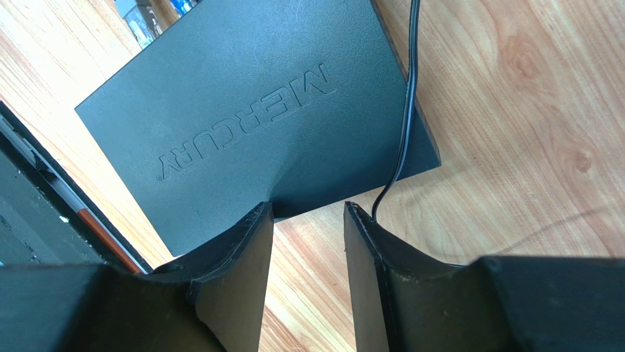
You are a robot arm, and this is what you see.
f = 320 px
To get my fingers lined up with the switch at pixel <249, 110>, which way and how far do I move sideways, in centimetres?
=> 2.5 to the left
By how much should the gripper move forward to bring its tips level with the switch at pixel <249, 110>, in centimetres? Number only.
=> 2.6
